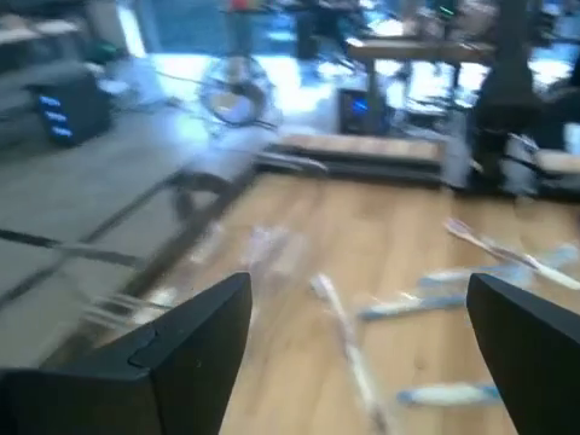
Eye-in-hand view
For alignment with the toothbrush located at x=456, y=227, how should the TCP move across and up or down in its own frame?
right: 15.4 centimetres / down: 12.9 centimetres

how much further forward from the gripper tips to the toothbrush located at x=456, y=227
roughly 38.7 centimetres

